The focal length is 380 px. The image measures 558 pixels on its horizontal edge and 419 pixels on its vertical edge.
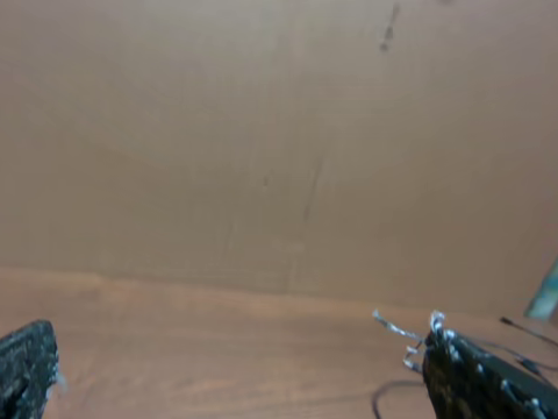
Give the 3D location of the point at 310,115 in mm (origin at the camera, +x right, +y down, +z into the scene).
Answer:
(57, -172, 704)

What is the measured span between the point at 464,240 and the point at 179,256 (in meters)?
0.64

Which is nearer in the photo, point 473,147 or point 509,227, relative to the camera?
point 473,147

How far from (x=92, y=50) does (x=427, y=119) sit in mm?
620

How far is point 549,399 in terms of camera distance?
0.07 metres

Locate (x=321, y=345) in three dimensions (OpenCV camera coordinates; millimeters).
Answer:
(74, 240, 678)

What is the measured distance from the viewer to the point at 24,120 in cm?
57.8

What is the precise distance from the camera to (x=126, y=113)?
616 millimetres

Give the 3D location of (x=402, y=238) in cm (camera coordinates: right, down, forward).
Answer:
(26.8, 6.2, 85.0)

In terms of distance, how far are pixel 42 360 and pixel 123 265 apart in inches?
26.38

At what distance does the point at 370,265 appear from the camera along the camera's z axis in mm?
855

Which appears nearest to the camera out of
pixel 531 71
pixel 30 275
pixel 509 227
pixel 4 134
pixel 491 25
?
pixel 4 134

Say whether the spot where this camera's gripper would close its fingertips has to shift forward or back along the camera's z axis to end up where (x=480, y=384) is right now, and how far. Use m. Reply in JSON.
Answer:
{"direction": "back", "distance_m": 0.017}

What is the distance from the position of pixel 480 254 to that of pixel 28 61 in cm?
99.5

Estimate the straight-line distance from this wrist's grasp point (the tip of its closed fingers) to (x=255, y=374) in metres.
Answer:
0.52

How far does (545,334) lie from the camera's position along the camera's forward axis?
96.2cm

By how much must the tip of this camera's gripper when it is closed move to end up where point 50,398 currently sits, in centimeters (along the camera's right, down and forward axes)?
(-26.5, 19.3, 33.2)

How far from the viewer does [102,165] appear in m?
0.63

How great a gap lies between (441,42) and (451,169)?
0.25 meters

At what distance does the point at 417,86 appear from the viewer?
0.74 metres

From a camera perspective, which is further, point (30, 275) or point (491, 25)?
point (491, 25)

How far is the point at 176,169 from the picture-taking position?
670 millimetres

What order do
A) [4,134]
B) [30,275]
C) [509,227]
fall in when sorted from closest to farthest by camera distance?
[4,134], [30,275], [509,227]

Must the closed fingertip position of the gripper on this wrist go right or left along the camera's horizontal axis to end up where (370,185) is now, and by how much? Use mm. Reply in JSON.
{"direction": "right", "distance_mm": 192}

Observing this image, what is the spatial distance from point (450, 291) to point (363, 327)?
29.8 centimetres

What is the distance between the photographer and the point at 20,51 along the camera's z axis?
54.4 centimetres

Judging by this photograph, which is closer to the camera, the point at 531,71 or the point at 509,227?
the point at 531,71
